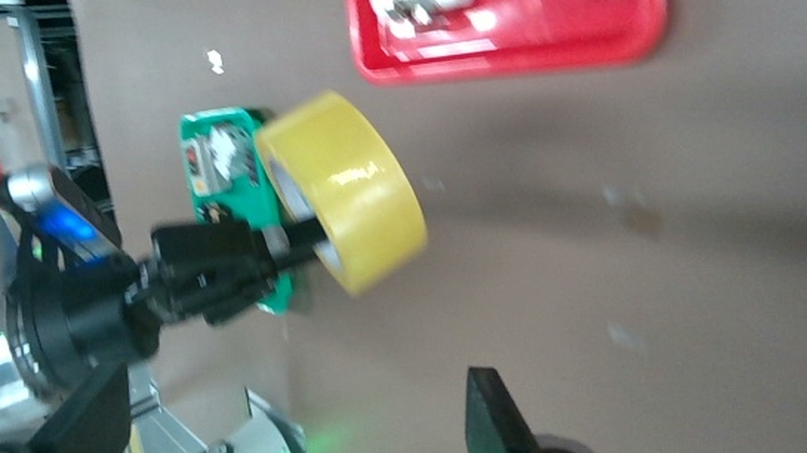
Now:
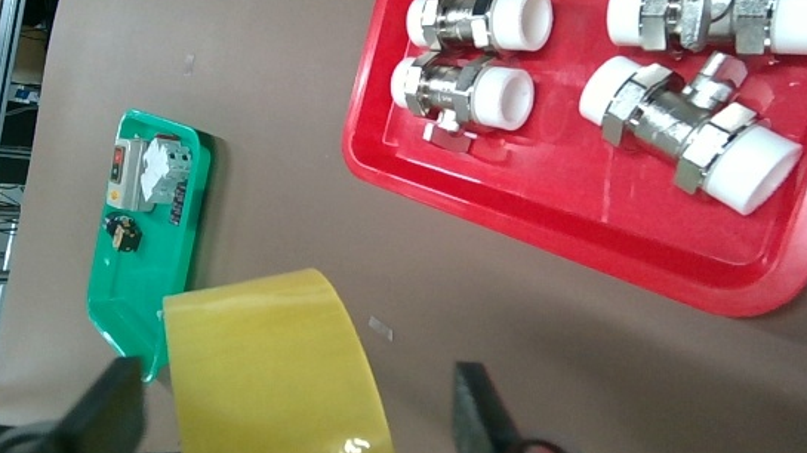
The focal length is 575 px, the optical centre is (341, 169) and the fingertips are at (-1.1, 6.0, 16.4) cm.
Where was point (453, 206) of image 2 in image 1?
[447, 72]
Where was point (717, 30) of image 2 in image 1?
out of view
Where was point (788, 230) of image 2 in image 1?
out of view
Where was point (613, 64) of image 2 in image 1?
out of view
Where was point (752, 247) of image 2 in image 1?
[635, 13]
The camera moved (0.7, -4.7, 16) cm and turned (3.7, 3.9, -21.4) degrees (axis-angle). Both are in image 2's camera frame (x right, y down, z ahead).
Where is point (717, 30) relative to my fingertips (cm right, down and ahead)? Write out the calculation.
Match in image 1: out of view, so can't triangulate
Estimated depth ≈ 28.2 cm
Right of the camera ≈ 18.7 cm
Down from the camera ≈ -6.9 cm
Offset = (right, down, depth) - fingertips = (18.7, -6.9, 28.2) - (-1.1, 6.0, 16.4) = (19.8, -12.9, 11.8) cm
Would the fingertips close on that exact spot? no
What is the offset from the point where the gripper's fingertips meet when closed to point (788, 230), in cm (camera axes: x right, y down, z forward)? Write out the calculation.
Match in image 1: out of view, so can't triangulate
Estimated depth ≈ 26.8 cm
Right of the camera ≈ 21.1 cm
Down from the camera ≈ 2.9 cm
Offset = (right, down, depth) - fingertips = (21.1, 2.9, 26.8) - (-1.1, 6.0, 16.4) = (22.2, -3.1, 10.4) cm
Would the fingertips close on that exact spot? no
